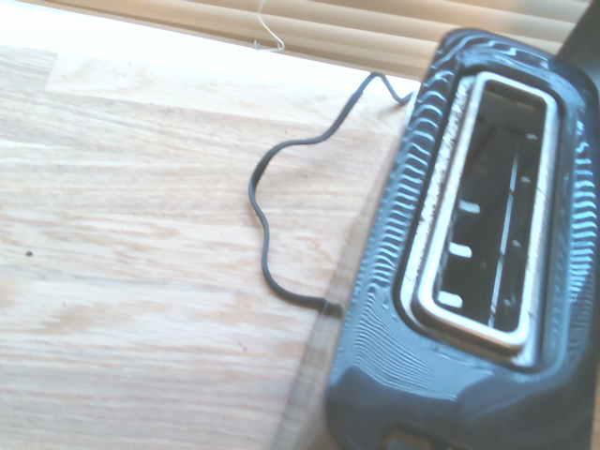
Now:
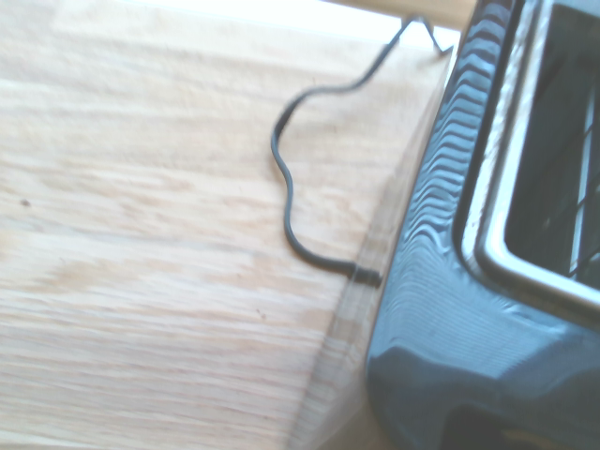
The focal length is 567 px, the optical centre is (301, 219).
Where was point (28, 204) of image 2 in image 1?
[32, 255]
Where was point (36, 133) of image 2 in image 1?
[36, 188]
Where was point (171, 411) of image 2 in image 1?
[165, 436]
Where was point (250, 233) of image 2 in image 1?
[232, 274]
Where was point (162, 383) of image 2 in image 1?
[157, 412]
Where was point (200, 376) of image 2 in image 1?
[190, 404]
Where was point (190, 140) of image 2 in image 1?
[176, 190]
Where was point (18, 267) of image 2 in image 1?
[25, 312]
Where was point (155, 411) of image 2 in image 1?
[151, 436]
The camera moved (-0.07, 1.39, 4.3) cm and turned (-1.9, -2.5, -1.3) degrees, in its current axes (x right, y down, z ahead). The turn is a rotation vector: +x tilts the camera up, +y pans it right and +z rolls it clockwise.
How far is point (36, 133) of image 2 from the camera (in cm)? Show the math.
In image 1: (36, 188)
Lens distortion: small
Corrected for the turn = (36, 188) rotated by (1.9, 2.5, 1.3) degrees = (66, 164)
Parallax in y = 164 - 133 = 31 px
Pixels from centre = 164 - 219 = -55 px
Depth = (focal length * move down - pixels from centre * move ahead) / parallax = (567 * 1.39 - (-55) * 4.3) / 31 = (788.13 - (-236.5)) / 31 = 1024.63 / 31 = 33.1 cm
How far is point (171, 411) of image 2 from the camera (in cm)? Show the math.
In image 1: (165, 436)
Lens distortion: small
Corrected for the turn = (165, 436) rotated by (1.9, 2.5, 1.3) degrees = (188, 410)
Parallax in x = 188 - 171 = 17 px
Pixels from centre = 188 - 301 = -113 px
Depth = (focal length * move right - pixels from centre * move ahead) / parallax = (567 * (-0.07) - (-113) * 4.3) / 17 = (-39.69 - (-485.9)) / 17 = 446.21 / 17 = 26.2 cm
